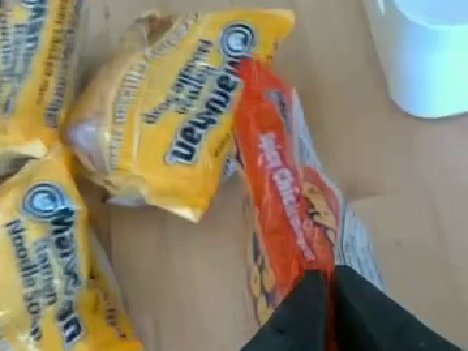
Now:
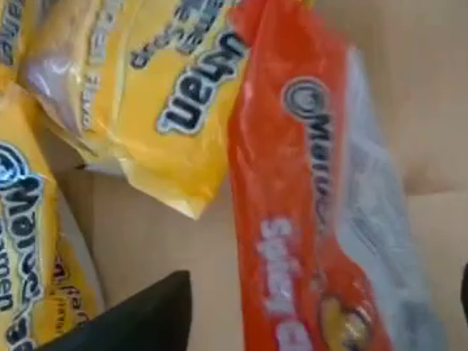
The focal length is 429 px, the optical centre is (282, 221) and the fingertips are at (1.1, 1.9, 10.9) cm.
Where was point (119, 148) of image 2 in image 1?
[138, 178]
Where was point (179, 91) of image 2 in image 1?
[179, 137]
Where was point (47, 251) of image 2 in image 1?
[84, 256]
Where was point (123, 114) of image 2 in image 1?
[140, 154]
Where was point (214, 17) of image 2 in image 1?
[200, 89]
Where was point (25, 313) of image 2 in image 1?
[68, 303]
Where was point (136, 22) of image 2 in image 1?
[146, 95]
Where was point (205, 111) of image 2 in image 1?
[198, 148]
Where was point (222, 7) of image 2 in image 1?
[205, 82]
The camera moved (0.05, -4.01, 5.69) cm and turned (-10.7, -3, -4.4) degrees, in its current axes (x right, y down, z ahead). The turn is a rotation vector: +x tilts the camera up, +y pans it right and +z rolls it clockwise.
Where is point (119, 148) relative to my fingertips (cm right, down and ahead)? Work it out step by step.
Same point in image 1: (138, 178)
Lens distortion: small
Without the rotation = (138, 178) rotated by (10.7, 3, 4.4) degrees = (164, 85)
Shift in y = 85 - 148 = -63 px
Pixels from centre = 85 - 221 = -136 px
Depth = (focal length · move down - pixels from centre · move ahead) / shift = (429 · (-4.01) - (-136) · 5.69) / (-63) = (-1720.29 - (-773.84)) / (-63) = -946.45 / (-63) = 15.0 cm
Right of the camera = (x - centre x) · depth / focal length = (119 - 282) · 15.0 / 429 = -5.7 cm
Down from the camera = (y - centre y) · depth / focal length = (148 - 221) · 15.0 / 429 = -2.6 cm
Offset = (right, down, depth) - fingertips = (-5.7, -2.6, 15.0) - (1.1, 1.9, 10.9) = (-6.8, -4.5, 4.1) cm
Would the fingertips close on that exact spot? no
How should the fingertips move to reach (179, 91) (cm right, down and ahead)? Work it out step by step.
Same point in image 1: (179, 137)
Lens distortion: small
Without the rotation = (179, 137) rotated by (10.7, 3, 4.4) degrees = (207, 44)
Shift in y = 44 - 91 = -47 px
Pixels from centre = 44 - 221 = -177 px
Depth = (focal length · move down - pixels from centre · move ahead) / shift = (429 · (-4.01) - (-177) · 5.69) / (-47) = (-1720.29 - (-1007.13)) / (-47) = -713.16 / (-47) = 15.2 cm
Right of the camera = (x - centre x) · depth / focal length = (179 - 282) · 15.2 / 429 = -3.6 cm
Down from the camera = (y - centre y) · depth / focal length = (91 - 221) · 15.2 / 429 = -4.6 cm
Offset = (right, down, depth) - fingertips = (-3.6, -4.6, 15.2) - (1.1, 1.9, 10.9) = (-4.7, -6.5, 4.3) cm
Would the fingertips close on that exact spot? no
